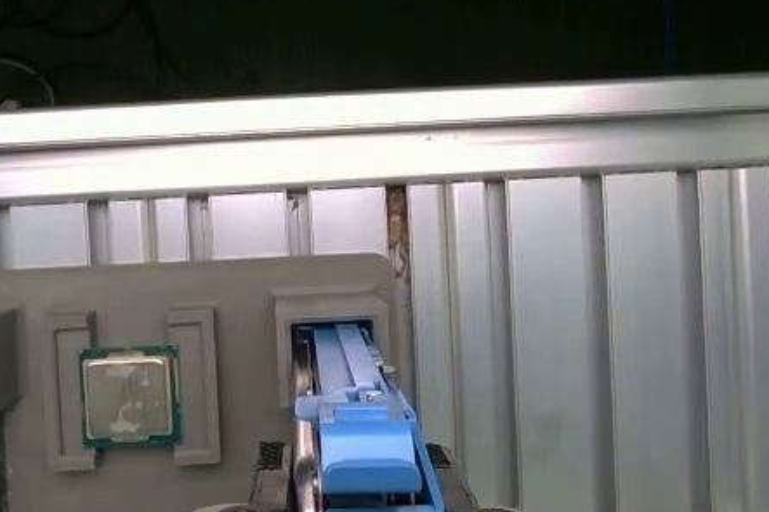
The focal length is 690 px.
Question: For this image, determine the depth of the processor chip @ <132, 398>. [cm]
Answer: I'd estimate 25.4 cm.

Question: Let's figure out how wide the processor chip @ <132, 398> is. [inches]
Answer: Probably around 1.4 in.

